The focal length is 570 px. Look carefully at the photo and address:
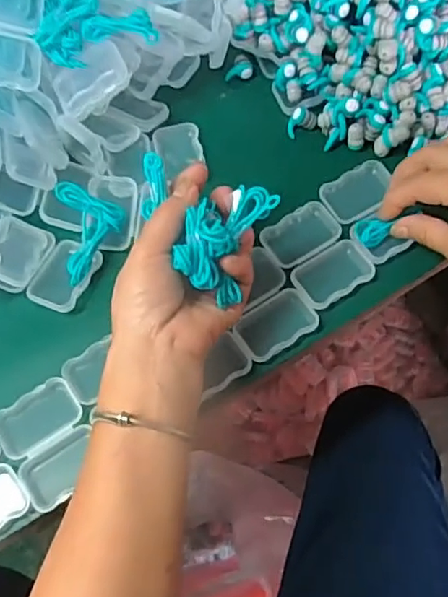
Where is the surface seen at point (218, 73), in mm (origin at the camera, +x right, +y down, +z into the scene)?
(-4, -186, 496)

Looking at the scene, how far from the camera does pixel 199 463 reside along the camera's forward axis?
92.6 centimetres

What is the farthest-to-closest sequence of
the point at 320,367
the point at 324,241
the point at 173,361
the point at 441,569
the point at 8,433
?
the point at 320,367 → the point at 441,569 → the point at 324,241 → the point at 8,433 → the point at 173,361

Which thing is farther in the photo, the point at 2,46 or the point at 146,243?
the point at 2,46

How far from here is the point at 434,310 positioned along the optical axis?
41.18 inches

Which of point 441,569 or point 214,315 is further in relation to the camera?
point 441,569

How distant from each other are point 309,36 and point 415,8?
3.15 inches

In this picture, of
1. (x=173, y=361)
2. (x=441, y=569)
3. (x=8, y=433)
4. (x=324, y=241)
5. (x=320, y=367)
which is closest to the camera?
(x=173, y=361)

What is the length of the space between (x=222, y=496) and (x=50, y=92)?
63.5 centimetres

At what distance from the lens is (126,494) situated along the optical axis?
285mm

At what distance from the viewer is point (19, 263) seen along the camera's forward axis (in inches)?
16.68

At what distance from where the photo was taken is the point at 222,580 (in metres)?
0.66

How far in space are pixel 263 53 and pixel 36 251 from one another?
0.25m

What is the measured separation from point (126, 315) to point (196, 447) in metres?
0.69

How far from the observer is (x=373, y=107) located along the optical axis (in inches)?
17.85

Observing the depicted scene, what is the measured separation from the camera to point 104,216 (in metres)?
0.43

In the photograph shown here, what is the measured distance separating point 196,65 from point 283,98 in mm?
76

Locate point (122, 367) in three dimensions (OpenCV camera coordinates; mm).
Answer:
(-56, 39, 313)

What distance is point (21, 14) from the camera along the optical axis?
0.43 metres

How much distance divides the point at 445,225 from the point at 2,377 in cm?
33.3

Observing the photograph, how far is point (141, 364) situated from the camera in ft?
1.02

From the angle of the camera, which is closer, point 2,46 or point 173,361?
point 173,361

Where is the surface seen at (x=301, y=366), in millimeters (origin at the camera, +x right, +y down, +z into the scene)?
(136, 120, 979)
